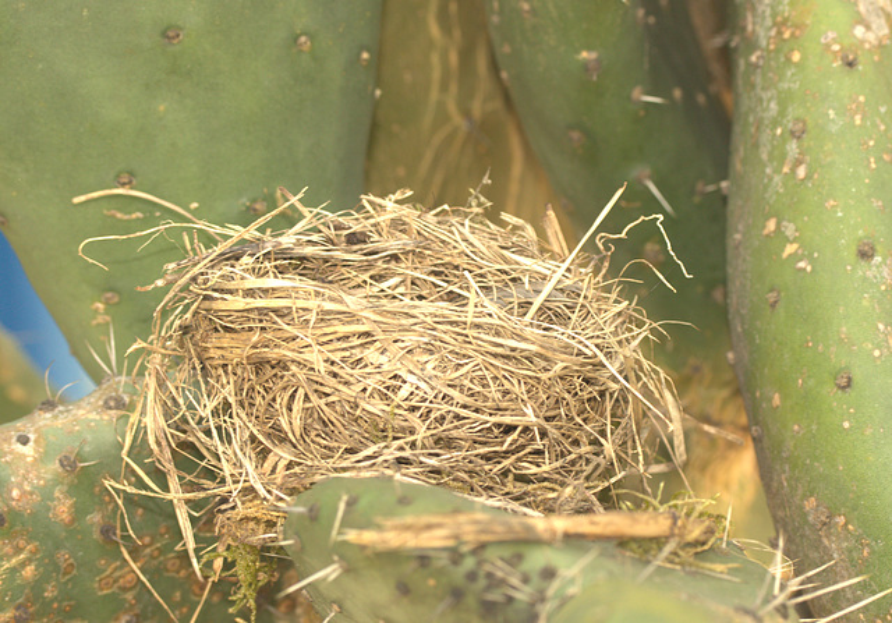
Tell me how far into the scene the broken dry stick sits, measured from the camera. I need it in metres. No need to be exact. Leave out the unit. 0.34
What's the overall length of the broken dry stick (metres)? No need to be exact. Leave out the unit. 0.09
